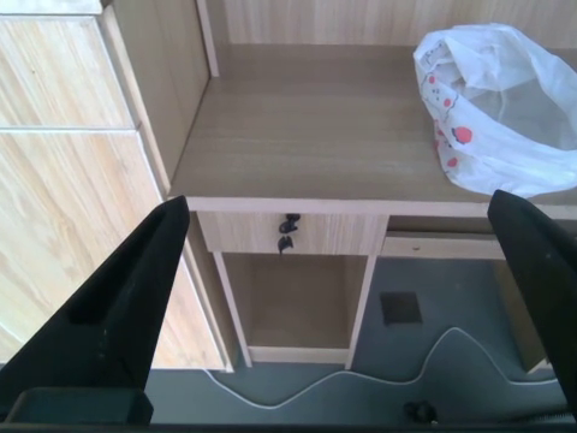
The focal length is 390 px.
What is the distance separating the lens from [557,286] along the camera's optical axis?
94mm

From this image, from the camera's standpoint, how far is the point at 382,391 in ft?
3.33

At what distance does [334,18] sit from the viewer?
2.621 ft

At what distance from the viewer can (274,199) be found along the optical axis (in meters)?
0.55

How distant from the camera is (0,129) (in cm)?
48.2

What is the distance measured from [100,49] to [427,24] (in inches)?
25.71

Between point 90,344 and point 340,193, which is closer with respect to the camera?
point 90,344

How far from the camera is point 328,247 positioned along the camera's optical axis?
2.124 ft

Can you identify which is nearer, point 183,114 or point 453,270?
point 183,114

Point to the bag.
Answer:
[505, 108]

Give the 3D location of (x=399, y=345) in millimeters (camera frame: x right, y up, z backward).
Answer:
(310, -360, -1085)

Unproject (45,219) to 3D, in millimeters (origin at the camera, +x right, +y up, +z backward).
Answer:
(-358, -5, -594)

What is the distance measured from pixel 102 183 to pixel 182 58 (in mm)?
223

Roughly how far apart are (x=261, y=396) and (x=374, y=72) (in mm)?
818

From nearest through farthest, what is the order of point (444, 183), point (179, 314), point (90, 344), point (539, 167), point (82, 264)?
point (90, 344) → point (539, 167) → point (444, 183) → point (82, 264) → point (179, 314)

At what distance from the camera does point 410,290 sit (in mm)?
1184

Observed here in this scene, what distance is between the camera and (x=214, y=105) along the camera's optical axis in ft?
2.29

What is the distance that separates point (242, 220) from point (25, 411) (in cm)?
53.4
